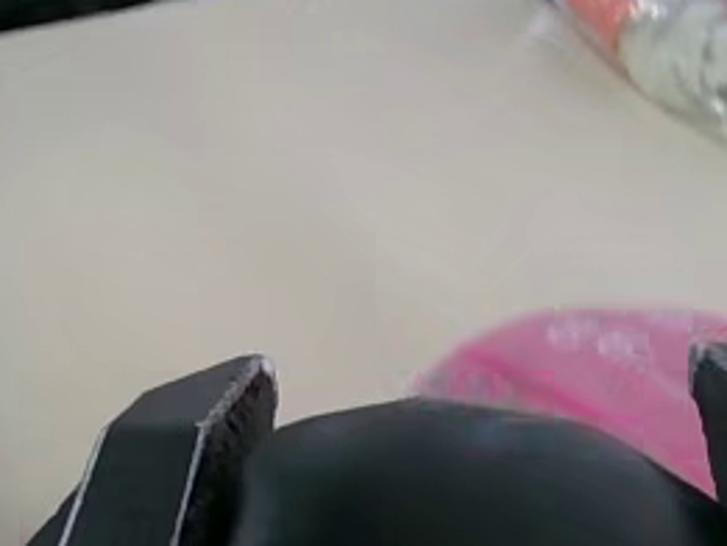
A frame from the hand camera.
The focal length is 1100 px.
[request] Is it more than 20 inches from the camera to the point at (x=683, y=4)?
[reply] yes
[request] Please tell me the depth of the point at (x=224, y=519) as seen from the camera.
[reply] around 3.1 inches
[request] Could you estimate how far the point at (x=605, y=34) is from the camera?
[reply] around 31.1 inches
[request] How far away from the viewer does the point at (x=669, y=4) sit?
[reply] around 30.2 inches
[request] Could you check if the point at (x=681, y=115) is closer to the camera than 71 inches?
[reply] yes
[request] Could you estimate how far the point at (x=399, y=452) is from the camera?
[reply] around 3.0 inches
